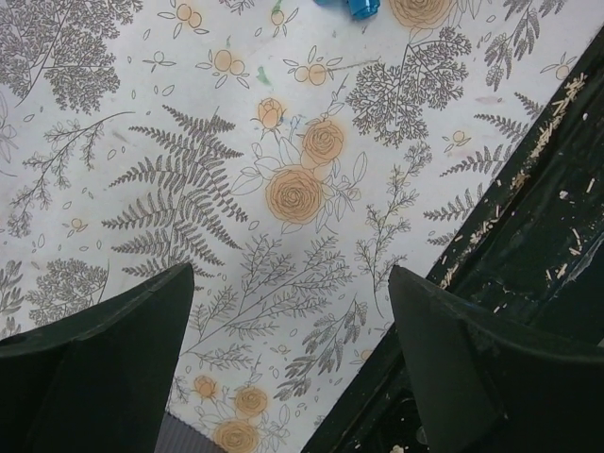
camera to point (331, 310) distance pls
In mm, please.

280mm.

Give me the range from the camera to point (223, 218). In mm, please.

264mm.

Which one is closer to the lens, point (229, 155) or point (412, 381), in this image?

Point (412, 381).

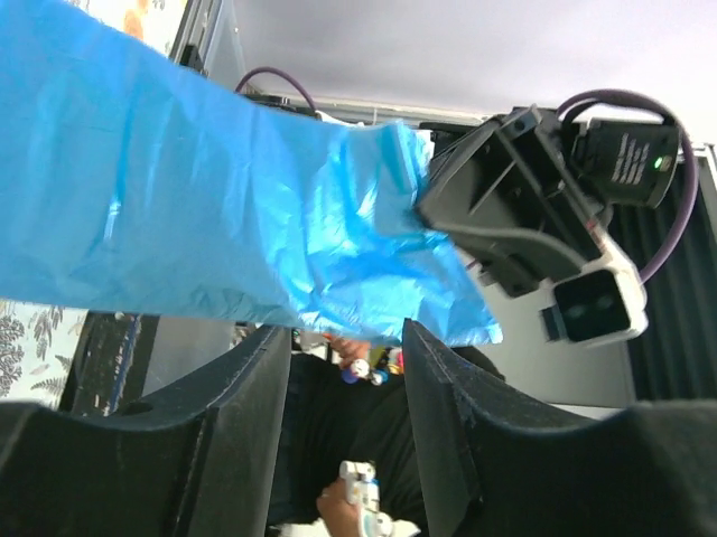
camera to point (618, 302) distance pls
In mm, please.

270mm.

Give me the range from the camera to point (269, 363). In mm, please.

119mm.

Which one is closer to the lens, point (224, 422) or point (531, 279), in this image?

Point (224, 422).

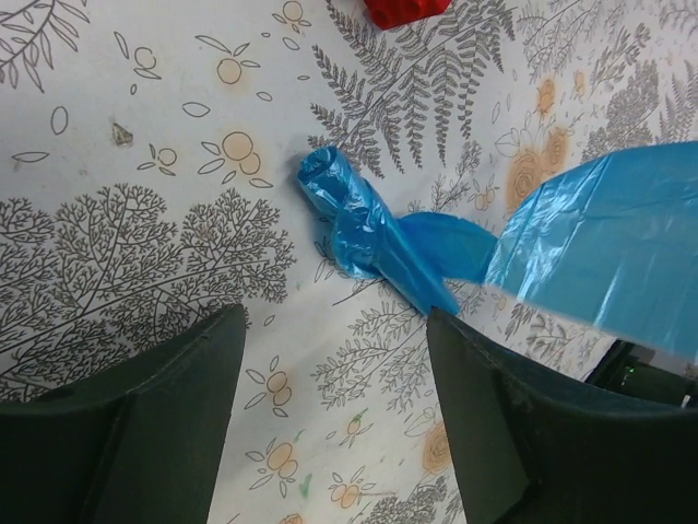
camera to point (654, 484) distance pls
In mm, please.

48mm.

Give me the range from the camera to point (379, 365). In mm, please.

218mm.

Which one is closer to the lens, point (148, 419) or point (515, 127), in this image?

Point (148, 419).

